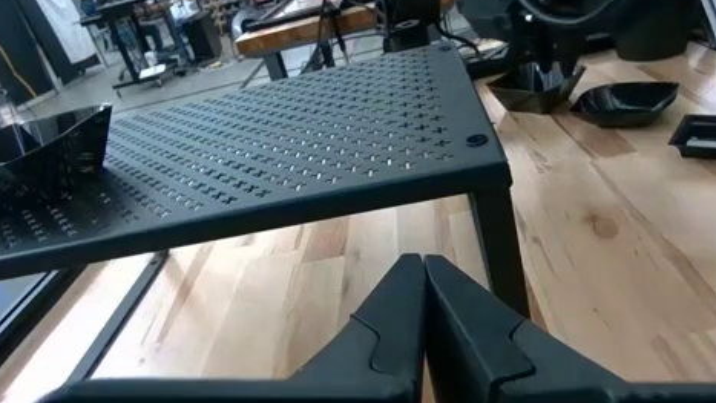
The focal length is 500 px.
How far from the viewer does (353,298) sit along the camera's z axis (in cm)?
36.2

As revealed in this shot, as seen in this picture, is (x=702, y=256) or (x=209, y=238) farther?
(x=702, y=256)

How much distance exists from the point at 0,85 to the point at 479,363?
14.599ft

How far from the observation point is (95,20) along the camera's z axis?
3.691 metres

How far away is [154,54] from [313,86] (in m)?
4.004

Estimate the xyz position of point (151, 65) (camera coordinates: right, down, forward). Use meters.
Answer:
(-1.596, -1.056, 3.902)

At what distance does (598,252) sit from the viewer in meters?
0.330

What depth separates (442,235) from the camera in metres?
0.400

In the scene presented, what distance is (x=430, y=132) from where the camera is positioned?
0.755ft

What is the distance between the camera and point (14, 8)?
361.7 cm

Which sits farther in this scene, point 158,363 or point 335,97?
point 158,363

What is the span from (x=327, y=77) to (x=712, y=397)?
360mm

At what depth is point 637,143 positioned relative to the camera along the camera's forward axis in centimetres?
44.2

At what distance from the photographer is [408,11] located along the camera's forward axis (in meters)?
0.653

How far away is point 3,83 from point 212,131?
4.170 meters

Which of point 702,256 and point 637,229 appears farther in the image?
point 637,229

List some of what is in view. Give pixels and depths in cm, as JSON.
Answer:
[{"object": "tray", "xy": [31, 161], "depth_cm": 26.5}]

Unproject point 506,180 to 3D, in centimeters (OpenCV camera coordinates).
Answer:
(5.8, -0.8, 19.0)
